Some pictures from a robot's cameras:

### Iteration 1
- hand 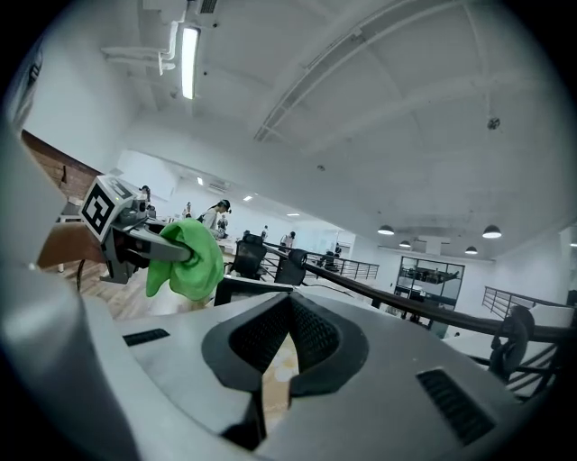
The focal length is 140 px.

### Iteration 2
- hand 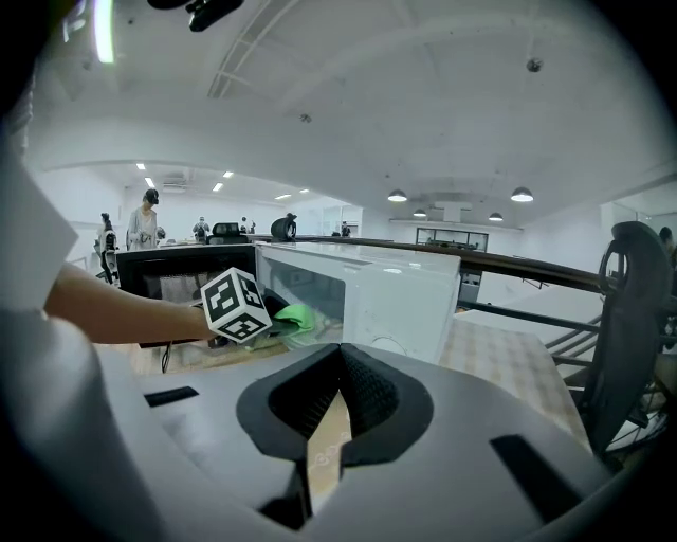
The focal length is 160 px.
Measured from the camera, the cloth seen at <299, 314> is three hundred fourteen millimetres away.
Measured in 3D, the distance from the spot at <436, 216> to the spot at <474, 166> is two thousand six hundred eighty-nine millimetres.
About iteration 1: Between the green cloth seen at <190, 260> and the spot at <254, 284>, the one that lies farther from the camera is the spot at <254, 284>.
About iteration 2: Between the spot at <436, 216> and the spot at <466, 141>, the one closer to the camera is the spot at <466, 141>.
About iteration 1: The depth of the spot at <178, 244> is one hundred sixty-nine millimetres.
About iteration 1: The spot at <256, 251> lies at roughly two thousand three hundred forty-seven millimetres from the camera.
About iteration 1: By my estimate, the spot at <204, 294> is two hundred millimetres from the camera.
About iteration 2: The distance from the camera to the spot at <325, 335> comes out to three hundred sixty-three millimetres.
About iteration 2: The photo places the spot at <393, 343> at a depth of one hundred thirty-three millimetres.
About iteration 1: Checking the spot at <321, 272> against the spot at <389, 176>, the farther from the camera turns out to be the spot at <389, 176>.
